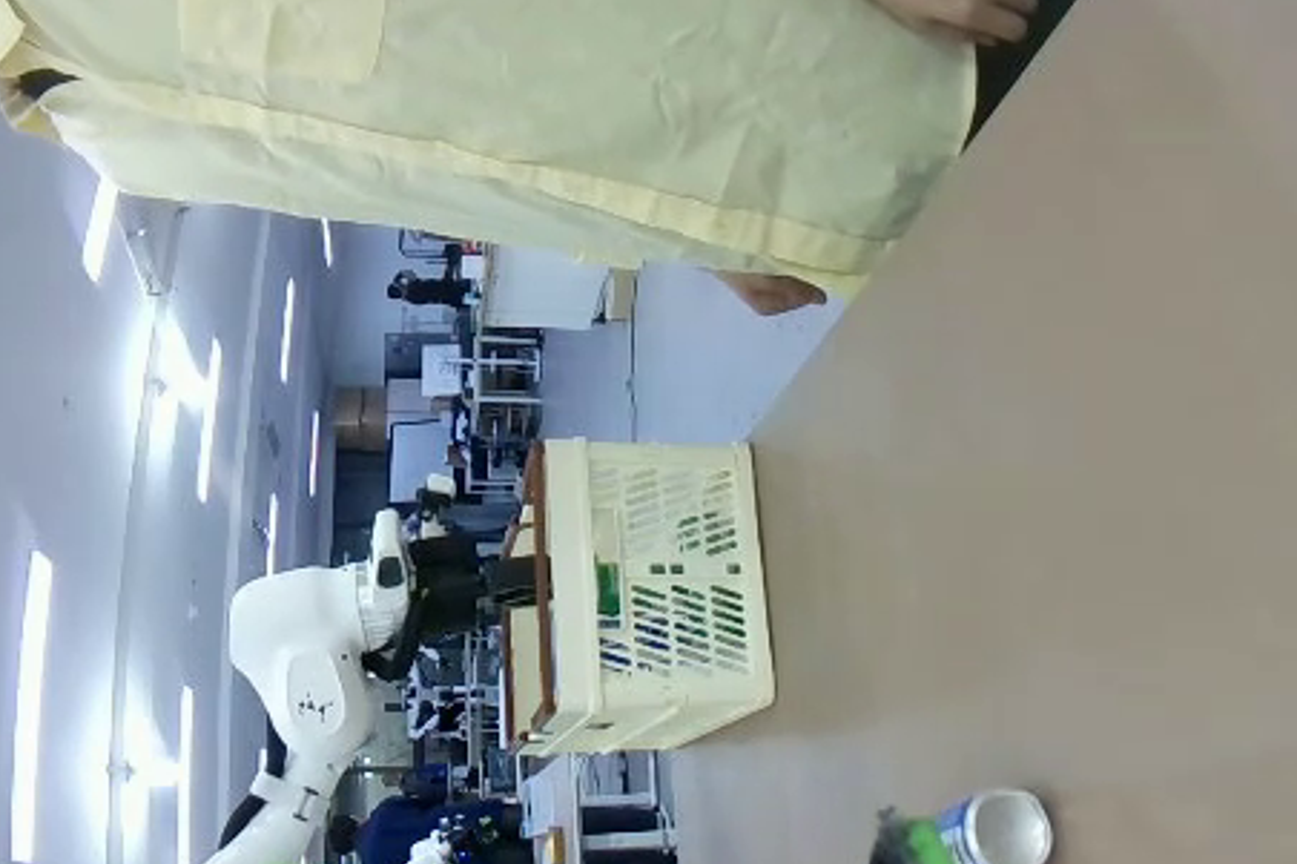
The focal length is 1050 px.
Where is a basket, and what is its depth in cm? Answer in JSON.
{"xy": [649, 535], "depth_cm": 84.0}
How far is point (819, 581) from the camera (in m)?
0.766
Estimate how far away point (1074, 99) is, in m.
0.416
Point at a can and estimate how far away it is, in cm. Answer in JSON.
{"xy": [1000, 836], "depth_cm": 48.0}
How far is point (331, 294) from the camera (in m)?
4.826
